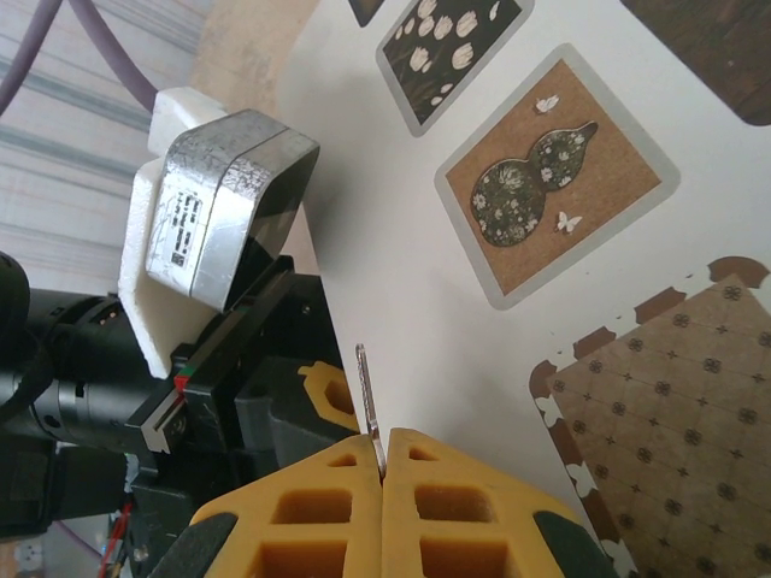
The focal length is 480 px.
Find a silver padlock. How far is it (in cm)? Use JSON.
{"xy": [224, 204], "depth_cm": 10.0}
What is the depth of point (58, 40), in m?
0.540
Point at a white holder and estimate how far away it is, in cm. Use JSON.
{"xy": [142, 314], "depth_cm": 12.1}
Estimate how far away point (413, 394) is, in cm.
11.3
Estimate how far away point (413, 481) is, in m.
0.073
